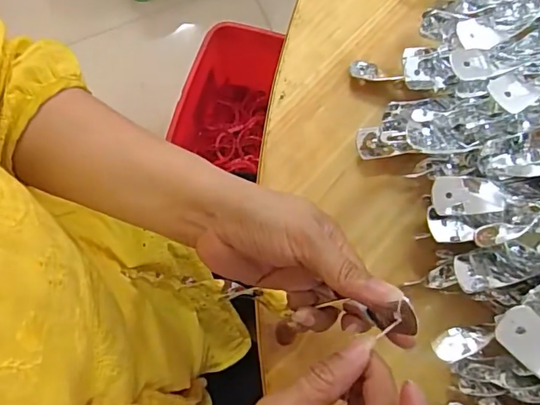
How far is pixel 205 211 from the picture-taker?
0.905ft

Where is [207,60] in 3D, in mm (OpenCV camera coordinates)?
(-134, -304, 986)

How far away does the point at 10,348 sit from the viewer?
23.2 cm

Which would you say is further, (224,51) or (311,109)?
(224,51)

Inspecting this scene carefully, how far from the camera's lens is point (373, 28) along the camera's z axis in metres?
0.40

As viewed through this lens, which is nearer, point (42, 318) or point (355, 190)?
point (42, 318)

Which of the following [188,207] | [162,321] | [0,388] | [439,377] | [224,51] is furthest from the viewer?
[224,51]

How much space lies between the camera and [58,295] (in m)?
0.27

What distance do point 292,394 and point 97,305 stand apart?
0.16 metres

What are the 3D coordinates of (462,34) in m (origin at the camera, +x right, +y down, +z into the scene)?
(0.135, -0.117, 0.324)

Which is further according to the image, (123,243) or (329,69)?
(123,243)

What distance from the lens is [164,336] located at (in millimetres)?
438

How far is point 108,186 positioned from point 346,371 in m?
0.18

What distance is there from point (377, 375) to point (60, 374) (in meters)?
0.17

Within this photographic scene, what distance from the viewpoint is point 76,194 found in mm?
333

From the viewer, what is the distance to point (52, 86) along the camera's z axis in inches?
12.71

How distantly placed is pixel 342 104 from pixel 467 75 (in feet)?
0.36

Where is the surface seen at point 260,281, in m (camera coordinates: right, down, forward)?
(-0.006, 0.049, 0.311)

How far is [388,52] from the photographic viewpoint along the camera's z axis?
1.305 feet

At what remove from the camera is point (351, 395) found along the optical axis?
0.26 metres

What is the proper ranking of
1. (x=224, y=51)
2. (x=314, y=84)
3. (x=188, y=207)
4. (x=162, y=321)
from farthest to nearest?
1. (x=224, y=51)
2. (x=162, y=321)
3. (x=314, y=84)
4. (x=188, y=207)

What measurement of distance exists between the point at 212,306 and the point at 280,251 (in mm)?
272

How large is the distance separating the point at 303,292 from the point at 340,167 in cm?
11.7
